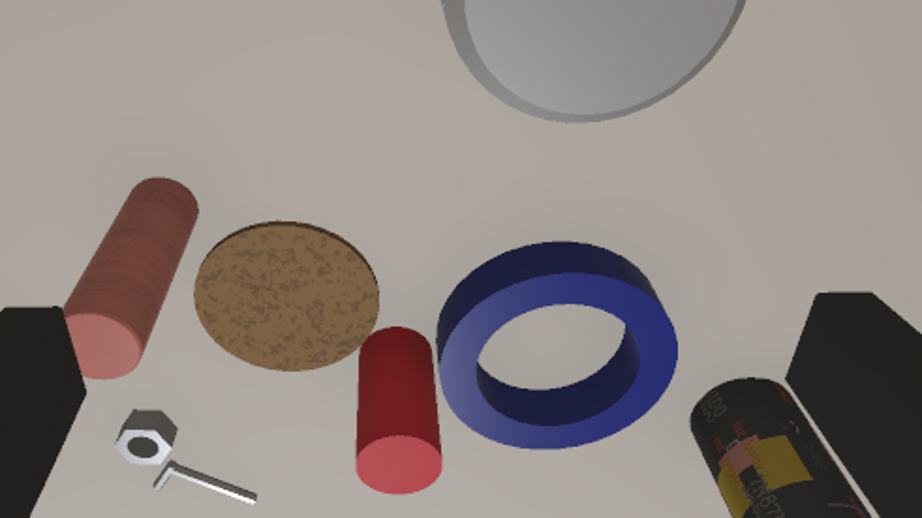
how far sideways is the coaster at pixel (286, 295) from the tool tip
In centimetres, please. Use signs: + is right.
-5.1

The nut at pixel (145, 445): lateral and vertical shift needed to align the TCP in centimetres? Positive means right and up.
(-13.2, -24.3)

Where is the roll of tape at pixel (579, 400) relative to my fingertips, in my own frame in centimetres? Count right and up and forward as positive.
(9.3, -20.6, 18.1)

Where along the depth axis is the coaster at pixel (286, 295), counting from the camera in centimetres?
33.8

